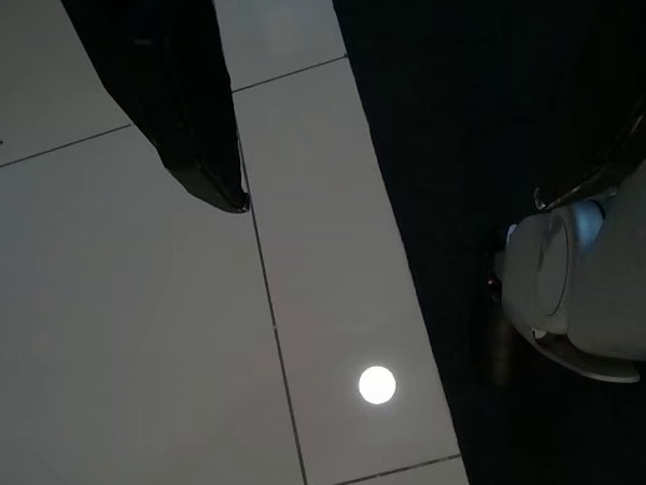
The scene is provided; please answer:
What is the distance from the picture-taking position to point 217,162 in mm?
88

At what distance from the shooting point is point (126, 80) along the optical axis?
0.070m

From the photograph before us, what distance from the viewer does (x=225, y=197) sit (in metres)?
0.097

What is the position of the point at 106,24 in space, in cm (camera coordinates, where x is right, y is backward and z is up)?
(-2.7, -6.4, 2.7)

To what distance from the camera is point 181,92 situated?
0.234 feet

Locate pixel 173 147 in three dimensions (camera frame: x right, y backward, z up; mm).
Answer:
(-23, -79, 15)

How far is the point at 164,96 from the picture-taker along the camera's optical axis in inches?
2.79

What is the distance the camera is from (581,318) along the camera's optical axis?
7.67 inches

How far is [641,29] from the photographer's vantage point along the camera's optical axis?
6.8 cm

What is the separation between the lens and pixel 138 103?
0.072 m

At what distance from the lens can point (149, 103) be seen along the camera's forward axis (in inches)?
2.84
